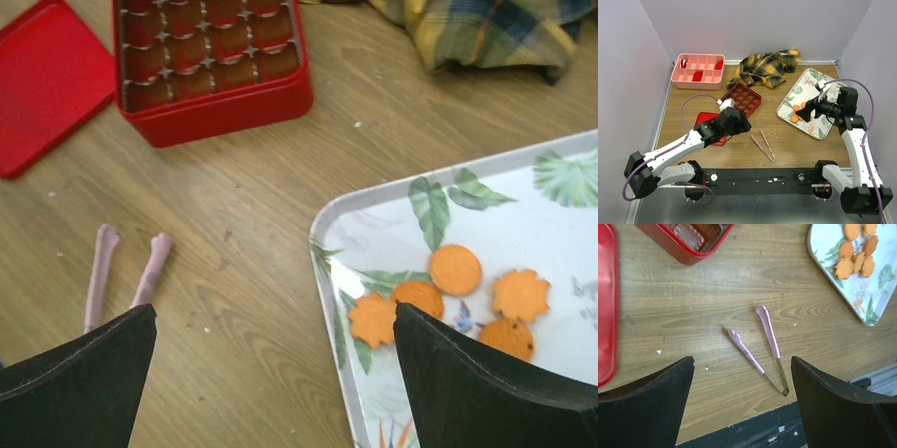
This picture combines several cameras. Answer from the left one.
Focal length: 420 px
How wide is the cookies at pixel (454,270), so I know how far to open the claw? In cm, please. ~4.2 centimeters
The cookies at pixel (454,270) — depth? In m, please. ~0.346 meters
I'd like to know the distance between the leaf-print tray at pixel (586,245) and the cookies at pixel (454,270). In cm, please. ~11.0 centimeters
